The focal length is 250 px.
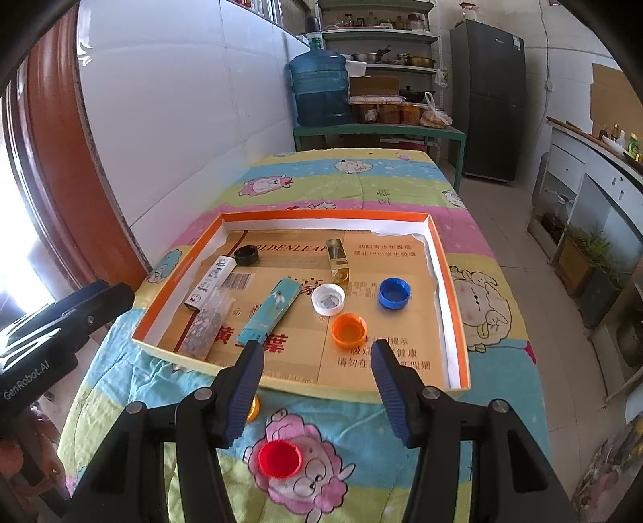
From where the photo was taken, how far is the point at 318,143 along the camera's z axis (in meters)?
1.496

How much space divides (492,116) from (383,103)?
1.275m

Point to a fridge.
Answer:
[488, 101]

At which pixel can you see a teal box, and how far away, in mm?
[271, 310], 225 mm

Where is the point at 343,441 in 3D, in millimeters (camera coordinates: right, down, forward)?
(18, 112, 146)

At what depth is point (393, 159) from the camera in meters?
0.556

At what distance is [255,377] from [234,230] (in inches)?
11.85

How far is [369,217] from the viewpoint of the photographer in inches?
12.08

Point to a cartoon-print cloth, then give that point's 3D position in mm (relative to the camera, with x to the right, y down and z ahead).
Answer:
[362,177], at (90, -214, 472)

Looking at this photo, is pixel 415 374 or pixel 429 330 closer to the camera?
pixel 415 374

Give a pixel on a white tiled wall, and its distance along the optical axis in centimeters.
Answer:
(181,121), 34.1 centimeters

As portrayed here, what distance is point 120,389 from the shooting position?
7.12 inches

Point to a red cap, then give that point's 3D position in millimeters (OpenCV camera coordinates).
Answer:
(279,459), at (-27, 124, 138)

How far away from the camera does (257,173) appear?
0.572 metres

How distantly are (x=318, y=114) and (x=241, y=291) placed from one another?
3.500ft

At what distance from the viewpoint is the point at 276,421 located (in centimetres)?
16.3

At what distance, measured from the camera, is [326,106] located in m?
0.939

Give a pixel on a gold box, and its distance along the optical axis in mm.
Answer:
[338,262], 246 mm

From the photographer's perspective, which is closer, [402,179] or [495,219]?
[402,179]

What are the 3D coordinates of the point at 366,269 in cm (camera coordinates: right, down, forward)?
(5.2, -1.3, 26.4)

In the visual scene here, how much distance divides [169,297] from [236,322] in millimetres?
94

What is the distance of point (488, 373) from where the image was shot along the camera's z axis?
0.542ft

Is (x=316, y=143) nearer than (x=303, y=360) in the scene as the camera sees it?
No
